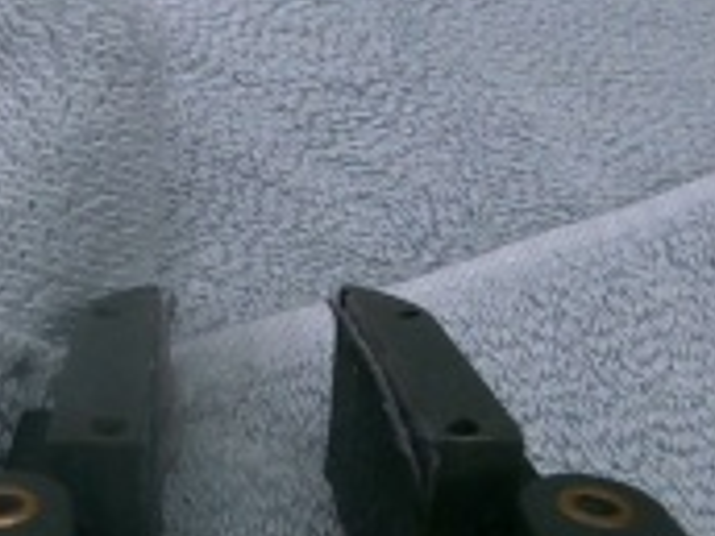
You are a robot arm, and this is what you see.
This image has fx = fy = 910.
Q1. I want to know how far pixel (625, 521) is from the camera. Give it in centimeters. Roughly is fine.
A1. ~8 centimeters

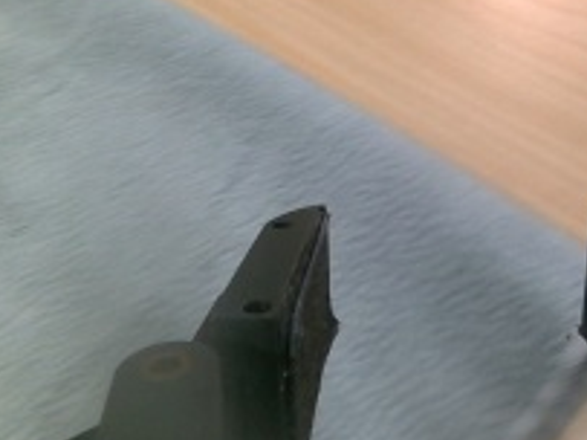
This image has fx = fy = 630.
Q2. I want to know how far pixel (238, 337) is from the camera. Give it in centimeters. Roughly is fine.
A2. ~7 centimeters

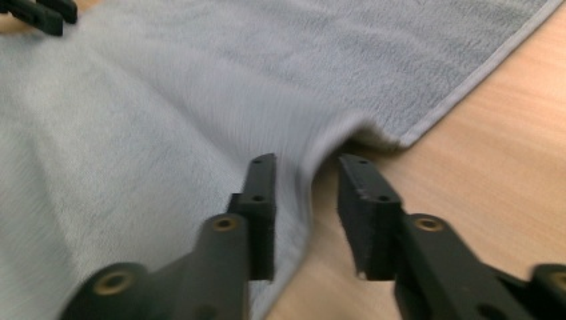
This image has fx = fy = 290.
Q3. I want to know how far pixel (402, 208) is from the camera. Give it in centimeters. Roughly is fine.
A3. ~7 centimeters

